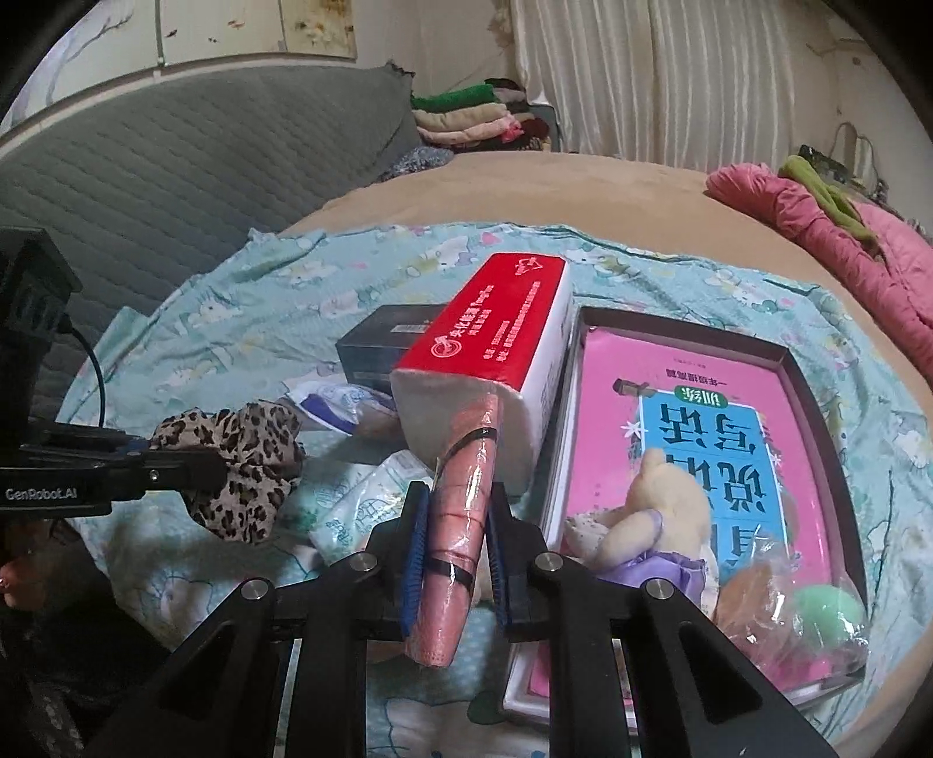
[request] If a plate must go to the right of both the pink book and the pink packet at (460, 525) in the image, which one must it go beside, the pink packet at (460, 525) or the pink book? Answer in JSON.
[reply] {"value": "the pink book"}
[request] Of the two sideways gaps around the pink book, is the gap to the left border the larger one? Answer in JSON.
[reply] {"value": "yes"}
[request] If a cursor moved straight across the picture from right to left, would it pass the plush bear before the pink packet at (460, 525)? Answer in JSON.
[reply] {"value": "yes"}
[request] Stitching this image onto the right end of a panorama, would the plush bear sit nearer the stitch line than the far edge? Answer in JSON.
[reply] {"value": "no"}
